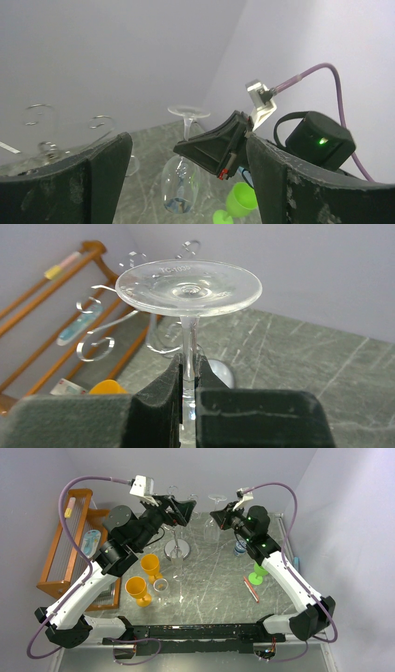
Input: What's the distance from my viewpoint to pixel x=201, y=131, in cm? Answer in a sentence.
Output: The range from the camera to pixel x=201, y=131 is 101.2 centimeters.
Input: Checking: how far is pixel x=148, y=54 from my camera right now, in cm? Answer in a sentence.
Output: In this image, the depth of pixel x=148, y=54 is roughly 64.8 centimeters.
Input: Can you tell me whether pixel x=328, y=80 or pixel x=304, y=148 is closer to the camera? Answer in a sentence.
Output: Of the two, pixel x=328, y=80 and pixel x=304, y=148, the one nearest the camera is pixel x=304, y=148.
Input: For pixel x=50, y=54 and pixel x=254, y=69, whose distance to the camera is larger? Answer in a sentence.
Output: Comparing pixel x=50, y=54 with pixel x=254, y=69, the object at greater depth is pixel x=254, y=69.
Input: Guess how far pixel x=184, y=96 is from the lens. (in cm) Answer in a sentence.
Output: Pixel x=184, y=96 lies at roughly 90.1 centimeters from the camera.
